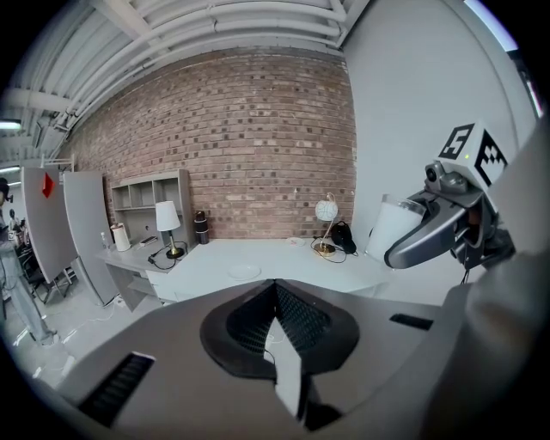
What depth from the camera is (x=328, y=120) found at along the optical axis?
84.6 centimetres

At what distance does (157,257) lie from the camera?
2.330ft

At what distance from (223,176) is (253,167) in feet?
0.765

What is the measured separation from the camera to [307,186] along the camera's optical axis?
0.976 metres

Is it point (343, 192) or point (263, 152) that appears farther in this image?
point (343, 192)

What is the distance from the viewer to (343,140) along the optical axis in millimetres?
892

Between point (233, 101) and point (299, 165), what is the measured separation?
726mm

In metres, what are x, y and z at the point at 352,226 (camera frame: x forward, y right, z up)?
(1.065, 0.702, -0.067)

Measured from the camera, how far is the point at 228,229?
1.025m

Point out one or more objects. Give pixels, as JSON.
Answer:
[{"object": "grey panel", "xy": [45, 224]}]

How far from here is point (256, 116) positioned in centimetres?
81.6

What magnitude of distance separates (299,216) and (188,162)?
99.2 cm

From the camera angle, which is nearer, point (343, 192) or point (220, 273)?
point (220, 273)

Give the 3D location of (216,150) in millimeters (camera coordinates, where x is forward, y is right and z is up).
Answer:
(863, -435, 515)

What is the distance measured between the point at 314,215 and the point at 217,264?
2.623 ft

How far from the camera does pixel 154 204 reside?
800 mm

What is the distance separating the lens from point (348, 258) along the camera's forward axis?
754 mm
